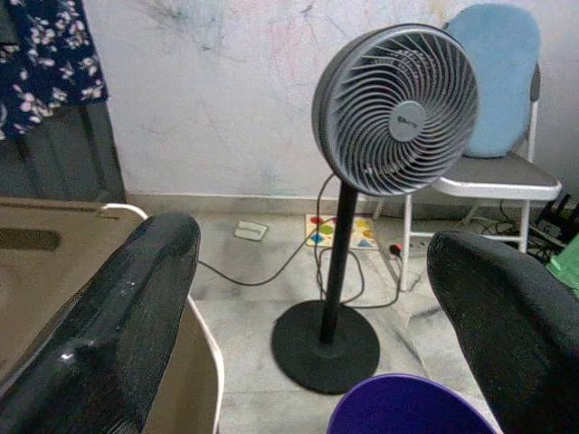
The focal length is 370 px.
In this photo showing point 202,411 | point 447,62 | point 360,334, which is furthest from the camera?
point 360,334

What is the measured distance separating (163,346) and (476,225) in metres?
1.60

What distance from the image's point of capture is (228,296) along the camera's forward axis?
1.11m

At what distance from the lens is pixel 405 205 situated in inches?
46.65

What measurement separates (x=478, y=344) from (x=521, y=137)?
130.9cm

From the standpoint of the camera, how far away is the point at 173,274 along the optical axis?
0.260 ft

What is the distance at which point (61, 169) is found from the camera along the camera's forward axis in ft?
3.18

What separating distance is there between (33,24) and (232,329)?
86.1cm

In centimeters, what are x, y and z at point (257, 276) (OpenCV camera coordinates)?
(-11.3, 19.1, 118.8)

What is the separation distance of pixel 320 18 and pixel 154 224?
4.010 feet

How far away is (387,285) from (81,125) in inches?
41.37

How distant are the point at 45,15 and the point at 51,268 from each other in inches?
34.23

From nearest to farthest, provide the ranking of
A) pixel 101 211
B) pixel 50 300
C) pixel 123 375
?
pixel 123 375 → pixel 50 300 → pixel 101 211

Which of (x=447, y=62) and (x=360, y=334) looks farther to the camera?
(x=360, y=334)

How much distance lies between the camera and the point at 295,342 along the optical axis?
973 mm

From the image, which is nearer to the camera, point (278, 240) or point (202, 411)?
point (202, 411)

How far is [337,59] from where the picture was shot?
1.795ft

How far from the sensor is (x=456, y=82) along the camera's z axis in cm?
57.1

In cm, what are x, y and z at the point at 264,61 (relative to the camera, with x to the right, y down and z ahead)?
(-9.0, -50.0, 118.3)

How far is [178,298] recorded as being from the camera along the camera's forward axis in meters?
0.09

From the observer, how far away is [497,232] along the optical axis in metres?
1.45

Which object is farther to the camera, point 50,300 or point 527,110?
point 527,110

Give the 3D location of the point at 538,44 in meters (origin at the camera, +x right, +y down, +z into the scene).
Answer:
(0.747, -0.523, 1.111)
